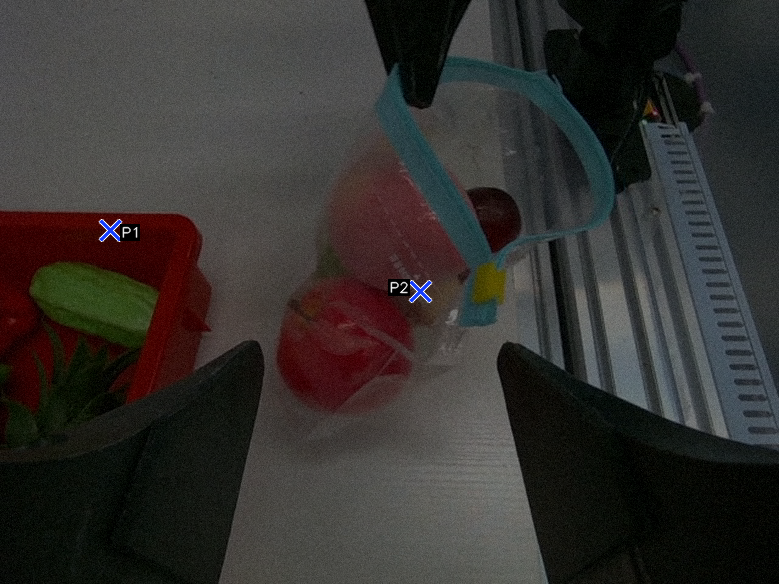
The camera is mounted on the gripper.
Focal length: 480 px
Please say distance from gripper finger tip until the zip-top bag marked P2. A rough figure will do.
approx. 7 cm
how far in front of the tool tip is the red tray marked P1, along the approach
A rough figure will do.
approx. 16 cm
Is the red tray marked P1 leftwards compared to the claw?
yes
